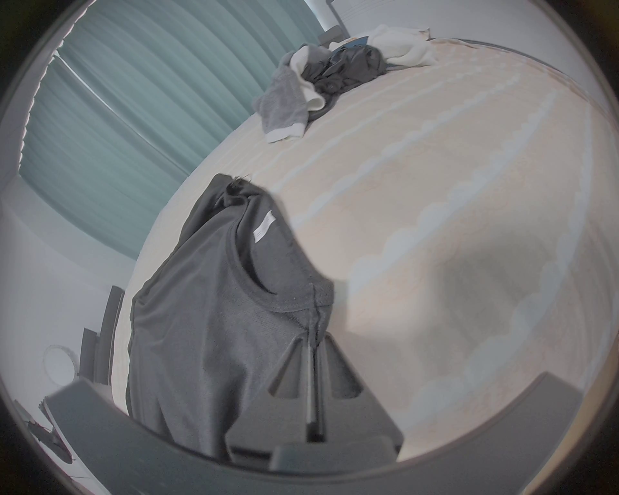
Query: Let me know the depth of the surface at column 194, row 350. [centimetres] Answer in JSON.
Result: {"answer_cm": 13.4}
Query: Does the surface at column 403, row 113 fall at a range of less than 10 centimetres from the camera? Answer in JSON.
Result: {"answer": false}
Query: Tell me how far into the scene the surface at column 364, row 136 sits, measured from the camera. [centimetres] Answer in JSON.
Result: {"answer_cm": 16.2}
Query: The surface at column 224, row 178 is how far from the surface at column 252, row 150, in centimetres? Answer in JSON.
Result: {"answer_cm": 14.0}
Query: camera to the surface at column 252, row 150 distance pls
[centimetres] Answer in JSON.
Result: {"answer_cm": 33.8}
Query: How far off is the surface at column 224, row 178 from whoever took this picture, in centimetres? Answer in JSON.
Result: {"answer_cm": 24.7}
